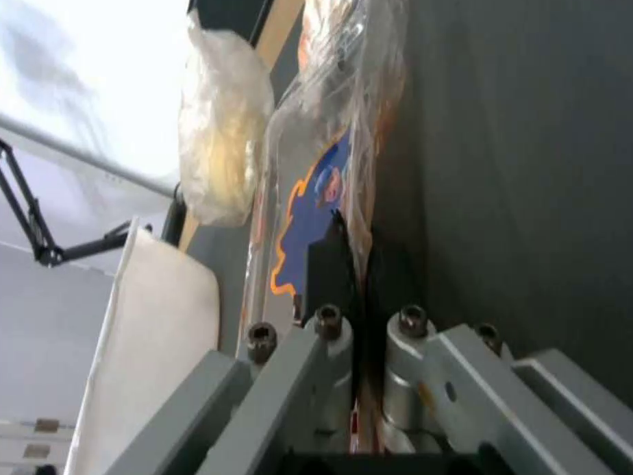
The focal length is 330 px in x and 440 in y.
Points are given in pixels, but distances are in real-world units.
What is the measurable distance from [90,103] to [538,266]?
2.907 ft

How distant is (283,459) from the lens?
0.062 m

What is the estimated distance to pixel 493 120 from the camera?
11.3 cm

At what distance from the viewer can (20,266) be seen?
38.53 inches

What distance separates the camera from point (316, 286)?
105mm

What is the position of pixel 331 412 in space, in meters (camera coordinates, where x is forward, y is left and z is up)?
(0.090, -0.004, -0.035)

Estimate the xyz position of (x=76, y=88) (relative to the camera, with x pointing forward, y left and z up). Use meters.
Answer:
(0.716, 0.514, 0.239)

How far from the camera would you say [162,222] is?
0.952m

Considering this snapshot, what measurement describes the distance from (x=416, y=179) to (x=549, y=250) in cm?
5.7

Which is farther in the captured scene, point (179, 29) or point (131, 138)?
point (131, 138)

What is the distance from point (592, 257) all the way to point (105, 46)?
80.2cm

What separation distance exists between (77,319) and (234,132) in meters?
1.009

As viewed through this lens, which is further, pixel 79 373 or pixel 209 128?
pixel 79 373

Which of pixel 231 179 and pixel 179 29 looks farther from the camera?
pixel 179 29

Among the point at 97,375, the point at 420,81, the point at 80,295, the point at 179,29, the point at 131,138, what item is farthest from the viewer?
the point at 80,295

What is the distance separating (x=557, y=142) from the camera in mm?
94

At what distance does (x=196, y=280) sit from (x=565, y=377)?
0.309m

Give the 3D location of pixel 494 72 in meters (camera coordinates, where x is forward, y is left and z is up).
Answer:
(0.117, -0.063, 0.044)

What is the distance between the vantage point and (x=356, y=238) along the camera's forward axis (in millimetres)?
125

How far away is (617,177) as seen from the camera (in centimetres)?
8.1

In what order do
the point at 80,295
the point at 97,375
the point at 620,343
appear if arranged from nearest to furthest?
the point at 620,343, the point at 97,375, the point at 80,295

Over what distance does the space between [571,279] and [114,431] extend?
0.919 ft

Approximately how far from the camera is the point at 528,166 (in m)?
0.100
